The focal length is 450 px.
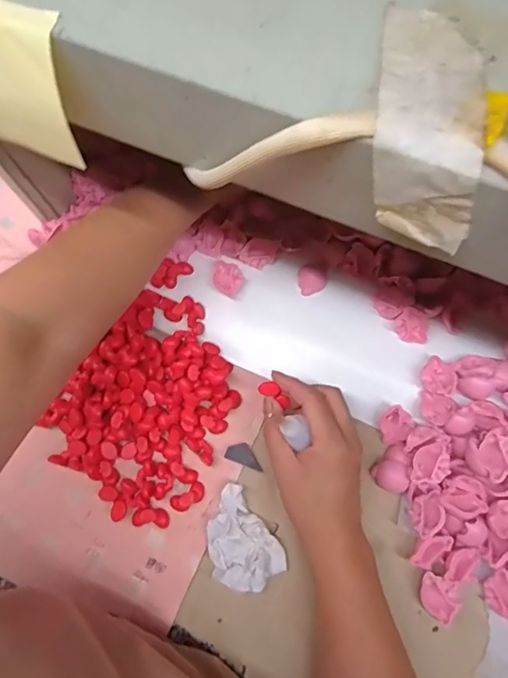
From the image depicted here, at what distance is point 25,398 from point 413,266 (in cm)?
33.6

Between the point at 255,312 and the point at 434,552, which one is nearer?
the point at 434,552

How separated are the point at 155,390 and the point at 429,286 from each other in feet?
0.870

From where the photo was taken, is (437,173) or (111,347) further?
(111,347)

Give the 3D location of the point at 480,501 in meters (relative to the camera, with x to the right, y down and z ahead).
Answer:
(0.181, 0.130, 0.361)

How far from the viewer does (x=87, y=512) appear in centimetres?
39.9

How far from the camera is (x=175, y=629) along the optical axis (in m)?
0.368

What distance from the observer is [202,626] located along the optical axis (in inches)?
14.52

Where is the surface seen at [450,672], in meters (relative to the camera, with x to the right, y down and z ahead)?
(0.153, 0.260, 0.352)

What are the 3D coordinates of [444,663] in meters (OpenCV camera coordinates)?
(0.150, 0.256, 0.356)

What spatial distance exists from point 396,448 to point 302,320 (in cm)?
14.4

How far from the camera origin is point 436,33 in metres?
0.186

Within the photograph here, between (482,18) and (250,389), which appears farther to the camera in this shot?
(250,389)

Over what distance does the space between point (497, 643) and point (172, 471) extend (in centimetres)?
29.2

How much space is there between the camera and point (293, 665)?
1.161 feet

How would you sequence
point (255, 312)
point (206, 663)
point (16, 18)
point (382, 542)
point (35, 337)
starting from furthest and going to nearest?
point (255, 312)
point (382, 542)
point (206, 663)
point (35, 337)
point (16, 18)

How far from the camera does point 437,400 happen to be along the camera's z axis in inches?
15.54

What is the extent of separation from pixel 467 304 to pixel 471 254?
229 mm

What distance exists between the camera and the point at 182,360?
1.336 feet

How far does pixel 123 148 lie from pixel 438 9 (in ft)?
1.090

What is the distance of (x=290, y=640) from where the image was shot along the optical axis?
35.9 cm

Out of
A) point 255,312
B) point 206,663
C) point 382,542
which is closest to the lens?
point 206,663

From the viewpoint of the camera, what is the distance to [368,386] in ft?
1.345
